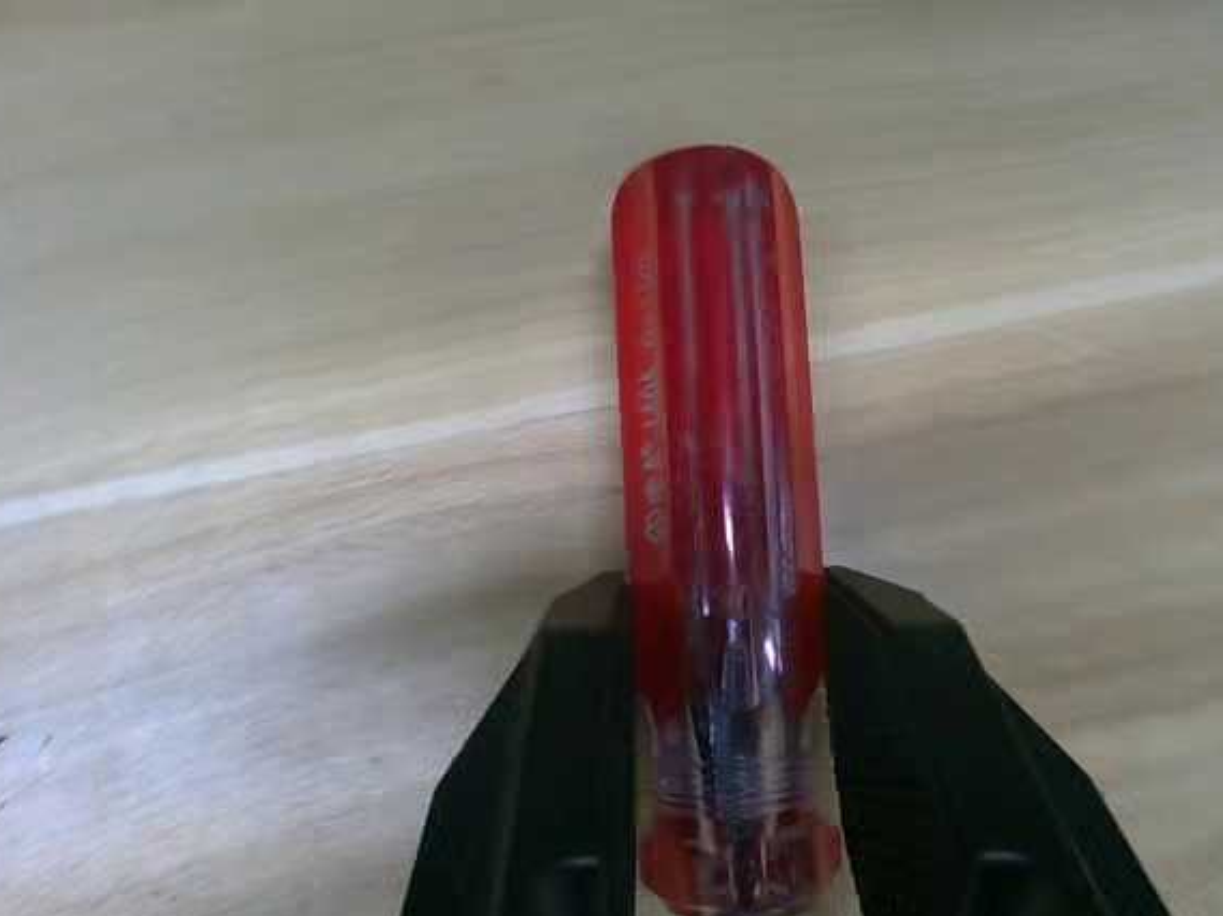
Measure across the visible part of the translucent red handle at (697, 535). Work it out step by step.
Actual span ≈ 2.1 cm
Edge pixels: (629, 539), (818, 529)
Apparent span = √((818 - 629)² + (539 - 529)²) = 189 px
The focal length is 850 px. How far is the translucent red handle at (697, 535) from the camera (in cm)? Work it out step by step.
Distance from the camera = focal length · actual span / apparent span = 850 · 2.1 / 189 = 9.4 cm
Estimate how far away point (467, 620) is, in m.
0.109
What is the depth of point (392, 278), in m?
0.116
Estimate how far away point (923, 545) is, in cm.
11.5
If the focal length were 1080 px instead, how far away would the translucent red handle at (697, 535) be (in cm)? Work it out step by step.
Distance from the camera = focal length · actual span / apparent span = 1080 · 2.1 / 189 = 12.0 cm
